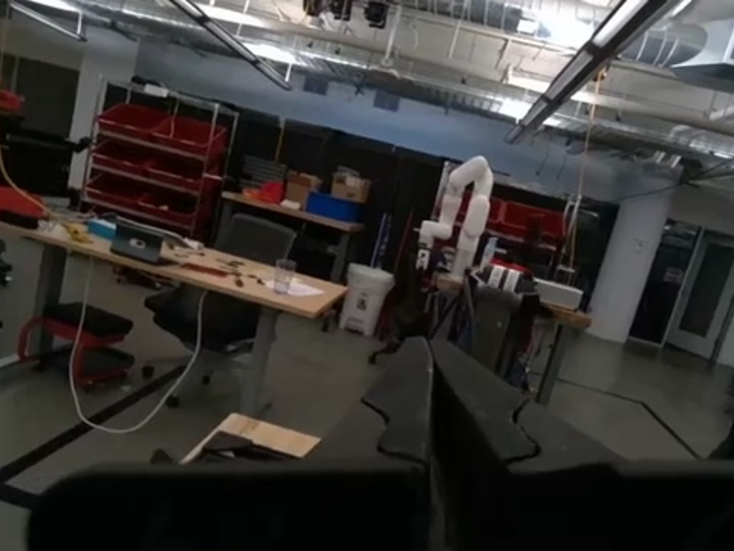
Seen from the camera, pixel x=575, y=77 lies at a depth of 3.04 meters.
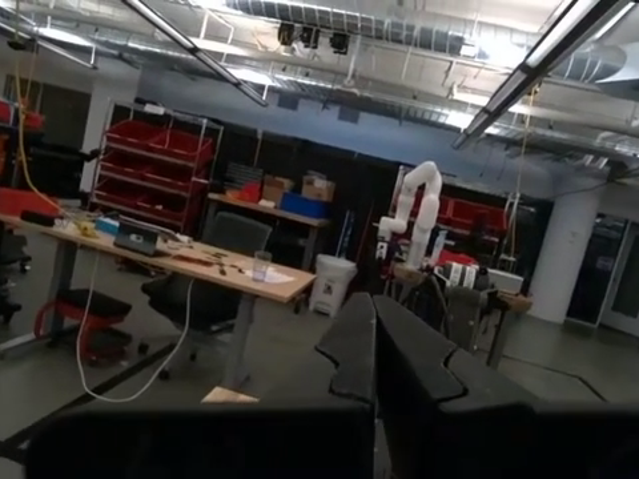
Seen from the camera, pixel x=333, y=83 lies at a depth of 4.85 meters.
